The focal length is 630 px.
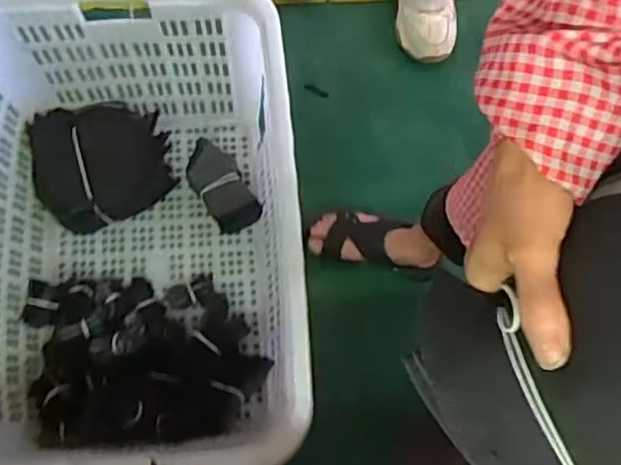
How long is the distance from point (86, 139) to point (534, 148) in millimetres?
889

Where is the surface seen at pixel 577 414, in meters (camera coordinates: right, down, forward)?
(0.124, 0.084, 0.294)

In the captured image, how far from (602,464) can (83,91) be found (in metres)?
1.000

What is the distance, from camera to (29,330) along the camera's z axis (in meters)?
1.008

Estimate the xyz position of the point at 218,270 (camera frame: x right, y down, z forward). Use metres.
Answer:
(-0.160, 0.065, 1.105)

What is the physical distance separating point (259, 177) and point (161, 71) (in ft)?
0.795

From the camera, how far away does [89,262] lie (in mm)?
1094

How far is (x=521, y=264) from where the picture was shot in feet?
1.011

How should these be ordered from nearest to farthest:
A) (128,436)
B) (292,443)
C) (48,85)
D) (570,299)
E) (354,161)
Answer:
(570,299) → (292,443) → (128,436) → (48,85) → (354,161)

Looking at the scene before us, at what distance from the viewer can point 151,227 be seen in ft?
3.670

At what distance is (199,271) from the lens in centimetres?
110.2

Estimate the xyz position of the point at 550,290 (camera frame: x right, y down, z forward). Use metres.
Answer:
(0.114, 0.027, 0.301)

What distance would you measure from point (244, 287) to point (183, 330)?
0.421ft

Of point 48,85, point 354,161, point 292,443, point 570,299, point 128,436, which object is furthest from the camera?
point 354,161

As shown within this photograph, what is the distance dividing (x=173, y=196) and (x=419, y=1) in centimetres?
58.3

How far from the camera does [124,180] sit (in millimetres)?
1084

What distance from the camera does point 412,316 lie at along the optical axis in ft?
3.847

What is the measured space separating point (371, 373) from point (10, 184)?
68.2 centimetres

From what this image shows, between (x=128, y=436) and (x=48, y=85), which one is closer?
(x=128, y=436)

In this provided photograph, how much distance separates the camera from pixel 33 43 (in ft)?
3.088

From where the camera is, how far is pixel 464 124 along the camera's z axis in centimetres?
116.5

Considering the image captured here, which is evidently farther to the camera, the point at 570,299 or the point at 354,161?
the point at 354,161
